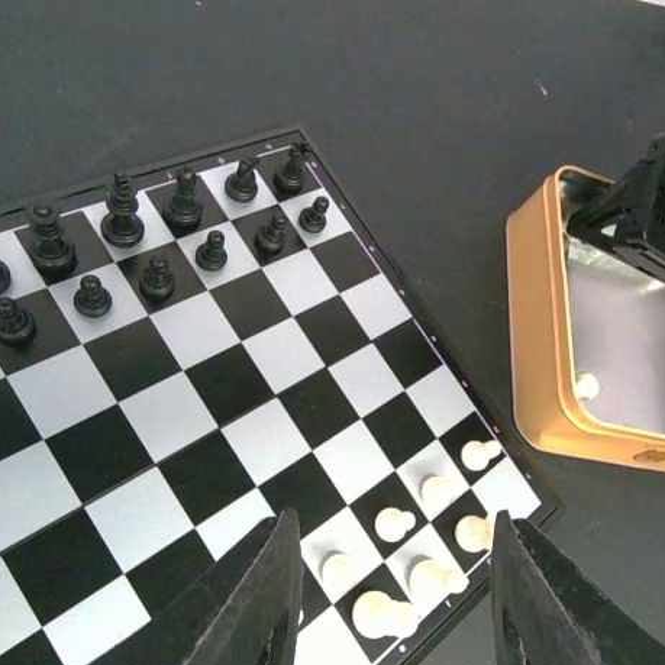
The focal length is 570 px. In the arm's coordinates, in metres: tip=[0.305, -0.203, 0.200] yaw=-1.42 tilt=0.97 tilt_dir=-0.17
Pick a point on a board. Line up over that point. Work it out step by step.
Board: pixel (107, 455)
Where the gripper would land: (229, 590)
Error right in the picture ≈ -0.057 m
Error up in the picture ≈ 0.051 m
Picture right, in the arm's axes = (cos(yaw), sin(yaw)) = (cos(-1.42), sin(-1.42)) = (0.150, -0.989)
Picture up, in the arm's axes = (-sin(yaw), cos(yaw)) = (0.989, 0.150)
Move = error right × picture right + error up × picture up = -0.057 × (0.150, -0.989) + 0.051 × (0.989, 0.150) = (0.042, 0.064) m
Target = tip + move = (0.305, -0.203) + (0.042, 0.064) = (0.347, -0.139) m
Length of the move = √(0.042² + 0.064²) = 0.077 m
Lined up to begin with (within 0.02 m)? 0.077 ≥ 0.02, so no
